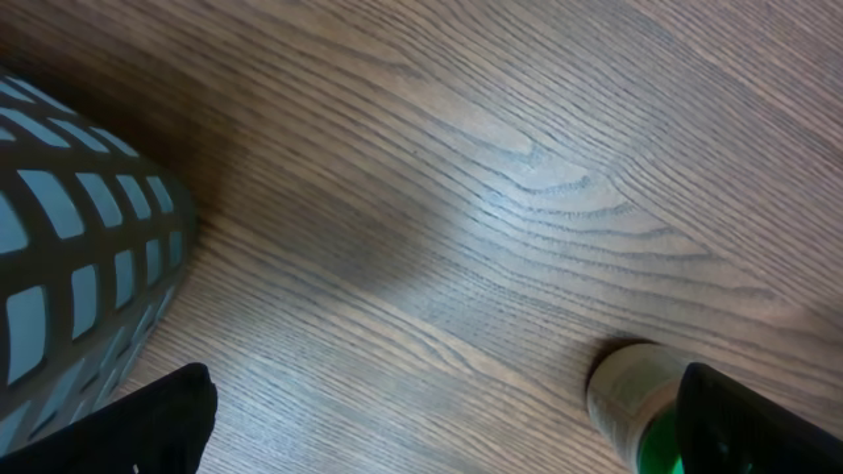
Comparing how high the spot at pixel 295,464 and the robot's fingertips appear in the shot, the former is lower.
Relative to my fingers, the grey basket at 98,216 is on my left.
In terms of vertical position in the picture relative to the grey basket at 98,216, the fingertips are further down.
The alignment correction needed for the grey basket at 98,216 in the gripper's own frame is 0.100 m left and 0.021 m up.
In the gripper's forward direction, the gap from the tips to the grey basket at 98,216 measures 0.050 m.
